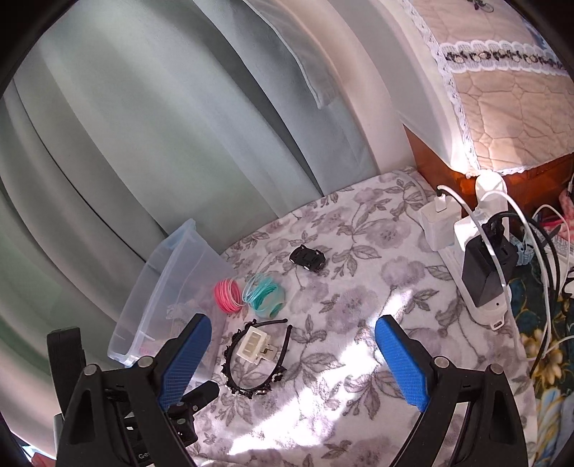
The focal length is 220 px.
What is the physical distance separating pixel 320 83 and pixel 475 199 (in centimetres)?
26.6

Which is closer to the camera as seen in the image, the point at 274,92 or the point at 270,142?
the point at 274,92

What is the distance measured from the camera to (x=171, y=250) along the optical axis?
487mm

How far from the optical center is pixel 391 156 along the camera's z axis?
15.55 inches

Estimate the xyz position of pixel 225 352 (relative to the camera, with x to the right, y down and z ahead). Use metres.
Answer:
(-0.113, 0.173, 0.342)

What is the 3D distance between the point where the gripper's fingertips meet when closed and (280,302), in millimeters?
224

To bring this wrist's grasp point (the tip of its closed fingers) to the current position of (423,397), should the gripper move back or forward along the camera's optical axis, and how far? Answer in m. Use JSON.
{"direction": "back", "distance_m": 0.074}

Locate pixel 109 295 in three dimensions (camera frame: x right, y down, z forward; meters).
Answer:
(-0.452, 0.105, 0.401)

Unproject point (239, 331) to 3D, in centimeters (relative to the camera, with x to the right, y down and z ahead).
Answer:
(-9.0, 13.7, 36.1)

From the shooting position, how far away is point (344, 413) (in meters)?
0.190

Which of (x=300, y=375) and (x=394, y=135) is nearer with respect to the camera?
(x=300, y=375)

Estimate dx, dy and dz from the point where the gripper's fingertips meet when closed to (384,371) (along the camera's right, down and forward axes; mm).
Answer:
(101, 92, 70)

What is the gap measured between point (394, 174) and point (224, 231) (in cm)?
41.7

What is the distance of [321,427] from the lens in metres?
0.191

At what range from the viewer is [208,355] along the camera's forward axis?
1.154 feet

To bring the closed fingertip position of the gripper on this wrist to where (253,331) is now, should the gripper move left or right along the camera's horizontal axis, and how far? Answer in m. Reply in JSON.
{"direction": "left", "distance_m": 0.058}

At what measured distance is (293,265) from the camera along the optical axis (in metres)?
0.400

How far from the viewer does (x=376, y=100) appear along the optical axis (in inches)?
12.33

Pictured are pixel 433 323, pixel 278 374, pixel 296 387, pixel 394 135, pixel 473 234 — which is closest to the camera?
pixel 473 234

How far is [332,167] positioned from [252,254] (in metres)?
0.265

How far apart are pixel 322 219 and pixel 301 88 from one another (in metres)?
0.256

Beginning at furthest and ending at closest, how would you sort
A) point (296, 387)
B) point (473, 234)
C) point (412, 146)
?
point (412, 146) → point (296, 387) → point (473, 234)

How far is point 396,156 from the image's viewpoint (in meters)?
0.391

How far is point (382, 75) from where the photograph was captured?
0.241 metres

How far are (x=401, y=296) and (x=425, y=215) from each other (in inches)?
4.05

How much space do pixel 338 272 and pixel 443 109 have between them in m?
0.270

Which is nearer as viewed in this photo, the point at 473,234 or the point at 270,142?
the point at 473,234
